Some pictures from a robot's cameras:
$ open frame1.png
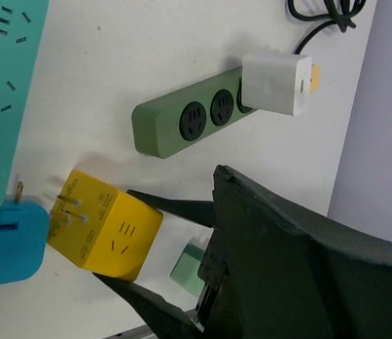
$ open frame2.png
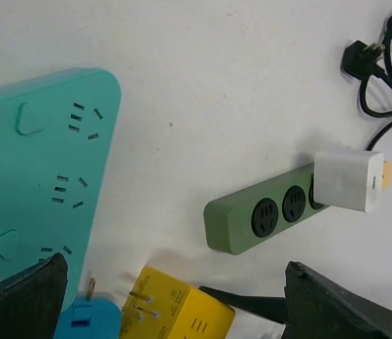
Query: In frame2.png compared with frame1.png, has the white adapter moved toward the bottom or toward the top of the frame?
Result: Toward the bottom.
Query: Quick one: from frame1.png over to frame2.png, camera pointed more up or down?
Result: Up.
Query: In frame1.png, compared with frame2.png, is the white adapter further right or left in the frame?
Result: Left.
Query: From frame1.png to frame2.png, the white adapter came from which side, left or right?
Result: Left.
